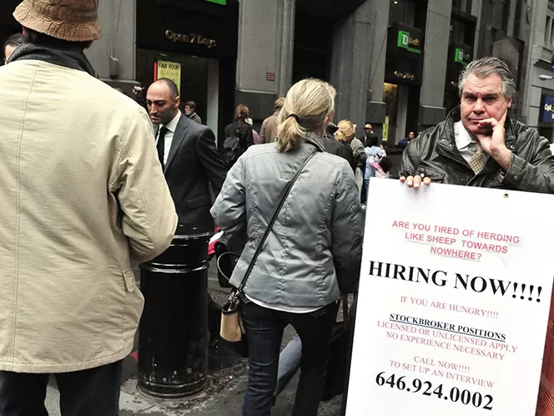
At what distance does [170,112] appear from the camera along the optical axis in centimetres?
383

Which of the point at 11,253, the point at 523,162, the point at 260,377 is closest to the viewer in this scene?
the point at 11,253

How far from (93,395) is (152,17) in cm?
1077

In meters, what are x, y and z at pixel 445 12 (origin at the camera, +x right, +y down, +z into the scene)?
(6.30, -7.26, 22.36)

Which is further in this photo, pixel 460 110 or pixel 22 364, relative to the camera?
pixel 460 110

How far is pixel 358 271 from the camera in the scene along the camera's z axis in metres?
2.97

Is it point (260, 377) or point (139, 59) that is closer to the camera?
point (260, 377)

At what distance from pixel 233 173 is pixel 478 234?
4.05 feet

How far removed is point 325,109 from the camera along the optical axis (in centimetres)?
299

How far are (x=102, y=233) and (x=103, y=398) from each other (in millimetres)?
614

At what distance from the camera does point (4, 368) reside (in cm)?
207

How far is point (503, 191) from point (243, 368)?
2.74 m

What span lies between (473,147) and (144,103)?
8.61 metres

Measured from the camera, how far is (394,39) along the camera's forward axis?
19690 mm

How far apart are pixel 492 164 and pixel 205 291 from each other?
2072mm

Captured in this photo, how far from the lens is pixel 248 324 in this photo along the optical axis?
303 cm

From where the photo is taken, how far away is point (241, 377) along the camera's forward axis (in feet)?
14.3

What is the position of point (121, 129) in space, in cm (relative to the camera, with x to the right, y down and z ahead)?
(-51, -26, 200)

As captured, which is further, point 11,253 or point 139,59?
point 139,59

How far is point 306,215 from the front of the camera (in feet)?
9.31

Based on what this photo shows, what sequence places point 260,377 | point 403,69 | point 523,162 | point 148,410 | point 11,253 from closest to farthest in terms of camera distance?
point 11,253, point 523,162, point 260,377, point 148,410, point 403,69

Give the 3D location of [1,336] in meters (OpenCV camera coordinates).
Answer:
(-0.94, 0.44, 2.07)

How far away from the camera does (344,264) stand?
293cm
